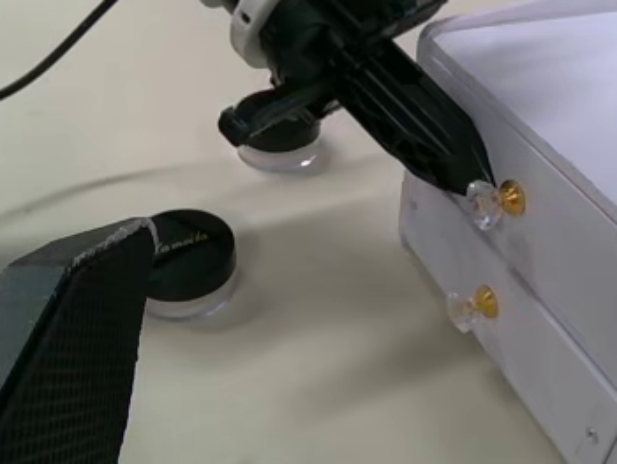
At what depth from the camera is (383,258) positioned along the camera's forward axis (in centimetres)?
35.1

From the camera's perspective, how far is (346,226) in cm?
37.2

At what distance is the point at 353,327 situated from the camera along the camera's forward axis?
0.319m

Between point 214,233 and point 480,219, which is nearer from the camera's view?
point 480,219

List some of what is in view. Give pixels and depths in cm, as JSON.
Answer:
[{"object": "compact", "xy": [193, 261], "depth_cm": 31.7}]

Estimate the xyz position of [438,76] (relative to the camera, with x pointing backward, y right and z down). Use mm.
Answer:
(-274, 52, -63)

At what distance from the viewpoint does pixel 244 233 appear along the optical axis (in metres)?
0.366

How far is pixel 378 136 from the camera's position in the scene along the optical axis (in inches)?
10.52

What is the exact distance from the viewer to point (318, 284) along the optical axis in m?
0.340

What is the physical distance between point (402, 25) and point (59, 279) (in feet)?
0.714

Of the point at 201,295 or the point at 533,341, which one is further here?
the point at 201,295

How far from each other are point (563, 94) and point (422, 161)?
0.056 metres

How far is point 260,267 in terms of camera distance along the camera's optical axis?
348mm

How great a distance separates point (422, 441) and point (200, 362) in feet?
0.323

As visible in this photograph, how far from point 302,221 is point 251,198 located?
34mm

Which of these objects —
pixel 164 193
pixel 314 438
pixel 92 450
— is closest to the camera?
pixel 92 450

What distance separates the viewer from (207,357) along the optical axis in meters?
0.307

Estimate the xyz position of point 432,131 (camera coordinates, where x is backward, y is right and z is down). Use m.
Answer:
(-0.253, 0.046, -0.037)
